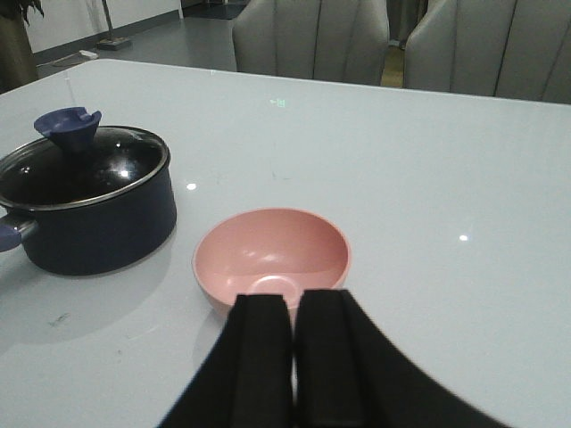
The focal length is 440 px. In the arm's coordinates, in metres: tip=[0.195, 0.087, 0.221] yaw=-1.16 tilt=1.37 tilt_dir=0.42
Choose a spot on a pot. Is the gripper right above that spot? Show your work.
Pot: at (87, 200)
Where the gripper would land: (293, 324)
Gap right in the image ≈ -0.184 m
Gap up in the image ≈ 0.251 m
Image right, in the arm's axes = (cos(yaw), sin(yaw)) = (cos(-1.16), sin(-1.16)) = (0.399, -0.917)
Image up, in the arm's axes = (-sin(yaw), cos(yaw)) = (0.917, 0.399)
Move = gap right · image right + gap up · image up = -0.184 · (0.399, -0.917) + 0.251 · (0.917, 0.399) = (0.157, 0.269) m
Target = tip + move = (0.195, 0.087) + (0.157, 0.269) = (0.352, 0.356) m
Length of the move = √(0.157² + 0.269²) = 0.311 m
Lined up (within 0.02 m)? 0.311 ≥ 0.02, so no
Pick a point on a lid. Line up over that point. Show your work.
Lid: at (46, 176)
Where the gripper would land: (293, 324)
Gap right in the image ≈ -0.237 m
Gap up in the image ≈ 0.290 m
Image right, in the arm's axes = (cos(yaw), sin(yaw)) = (cos(-1.16), sin(-1.16)) = (0.399, -0.917)
Image up, in the arm's axes = (-sin(yaw), cos(yaw)) = (0.917, 0.399)
Move = gap right · image right + gap up · image up = -0.237 · (0.399, -0.917) + 0.290 · (0.917, 0.399) = (0.171, 0.333) m
Target = tip + move = (0.195, 0.087) + (0.171, 0.333) = (0.366, 0.420) m
Length of the move = √(0.171² + 0.333²) = 0.374 m
Lined up before moving (within 0.02 m)? 0.374 ≥ 0.02, so no
